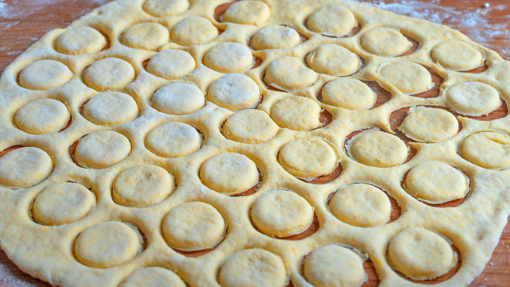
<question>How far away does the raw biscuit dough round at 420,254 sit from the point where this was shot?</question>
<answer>roughly 513 millimeters</answer>
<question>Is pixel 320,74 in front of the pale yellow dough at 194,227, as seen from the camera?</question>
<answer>no</answer>
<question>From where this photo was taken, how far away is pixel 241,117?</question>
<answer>roughly 625 millimeters</answer>
